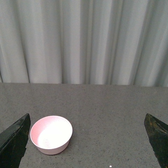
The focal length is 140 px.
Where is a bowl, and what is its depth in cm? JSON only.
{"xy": [51, 134], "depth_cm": 44.8}
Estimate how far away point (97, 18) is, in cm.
59.7
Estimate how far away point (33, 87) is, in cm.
69.6
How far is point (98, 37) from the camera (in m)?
0.633
